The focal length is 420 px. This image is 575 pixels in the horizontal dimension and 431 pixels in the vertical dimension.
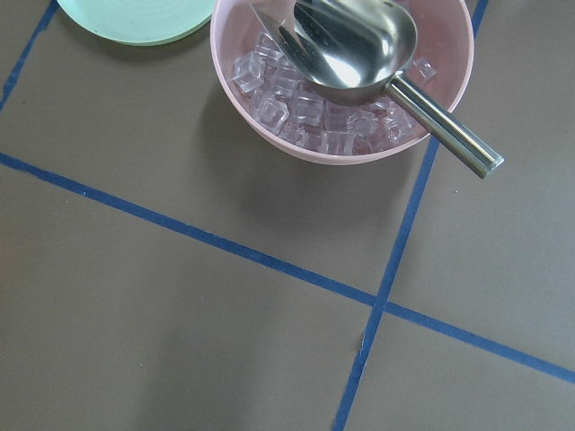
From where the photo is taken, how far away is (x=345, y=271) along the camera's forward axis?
37.6cm

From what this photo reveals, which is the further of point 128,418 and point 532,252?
point 532,252

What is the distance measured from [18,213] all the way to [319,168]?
278mm

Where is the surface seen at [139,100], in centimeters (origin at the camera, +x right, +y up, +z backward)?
(-14.2, 10.9, -39.7)

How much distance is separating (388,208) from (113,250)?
0.253m

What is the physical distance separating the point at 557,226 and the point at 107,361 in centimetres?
42.5

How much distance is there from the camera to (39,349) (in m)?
0.357

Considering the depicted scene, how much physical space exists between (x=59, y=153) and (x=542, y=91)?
0.470 metres

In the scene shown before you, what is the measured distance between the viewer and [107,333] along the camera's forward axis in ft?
1.183

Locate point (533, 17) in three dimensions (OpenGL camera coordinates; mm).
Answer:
(251, 202, -425)

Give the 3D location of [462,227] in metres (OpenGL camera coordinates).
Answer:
(0.161, -0.013, -0.386)

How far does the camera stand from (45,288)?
365 millimetres

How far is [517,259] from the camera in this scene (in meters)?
0.383

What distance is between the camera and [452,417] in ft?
1.178

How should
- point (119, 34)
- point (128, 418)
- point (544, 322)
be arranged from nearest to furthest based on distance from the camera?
1. point (128, 418)
2. point (544, 322)
3. point (119, 34)

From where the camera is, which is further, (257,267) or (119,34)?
(119,34)

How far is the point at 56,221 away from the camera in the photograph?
0.376 metres

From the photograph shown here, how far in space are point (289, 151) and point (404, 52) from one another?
11.0cm

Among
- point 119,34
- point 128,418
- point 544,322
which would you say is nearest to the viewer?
point 128,418

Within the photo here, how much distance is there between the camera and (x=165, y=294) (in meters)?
0.368

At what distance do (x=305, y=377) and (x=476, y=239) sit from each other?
0.656 ft

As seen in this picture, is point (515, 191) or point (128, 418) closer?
point (128, 418)

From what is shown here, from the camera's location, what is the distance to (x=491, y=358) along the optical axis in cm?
36.8
